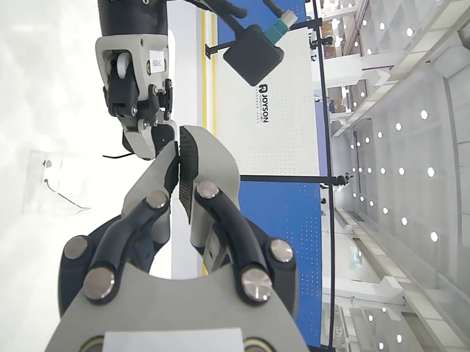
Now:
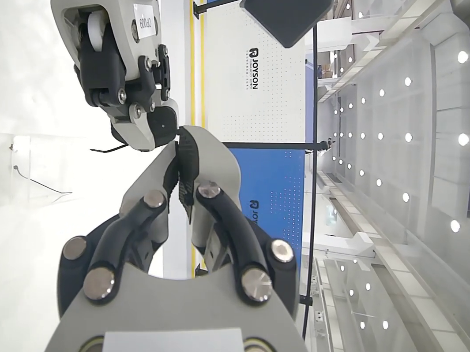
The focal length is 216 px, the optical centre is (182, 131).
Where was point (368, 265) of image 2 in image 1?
[398, 314]
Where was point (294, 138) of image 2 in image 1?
[307, 171]
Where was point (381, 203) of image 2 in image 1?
[409, 247]
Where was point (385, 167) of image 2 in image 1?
[410, 204]
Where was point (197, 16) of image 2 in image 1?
[209, 56]
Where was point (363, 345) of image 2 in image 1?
out of view
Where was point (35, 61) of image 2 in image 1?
[71, 91]
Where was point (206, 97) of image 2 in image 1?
[217, 130]
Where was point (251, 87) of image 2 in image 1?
[262, 121]
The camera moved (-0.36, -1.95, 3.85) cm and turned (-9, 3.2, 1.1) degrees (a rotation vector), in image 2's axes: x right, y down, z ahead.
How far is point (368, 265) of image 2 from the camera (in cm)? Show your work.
Match in image 1: (398, 314)
Lens distortion: too large to triangulate
Estimated depth ≈ 446.5 cm
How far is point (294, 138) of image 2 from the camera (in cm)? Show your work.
Match in image 1: (307, 171)
Lens distortion: small
Without the rotation = (307, 171) rotated by (9, -3.2, -1.1) degrees = (290, 134)
Parallax in x = 290 − 294 = -4 px, too small to triangulate
Estimated depth ≈ 175.2 cm
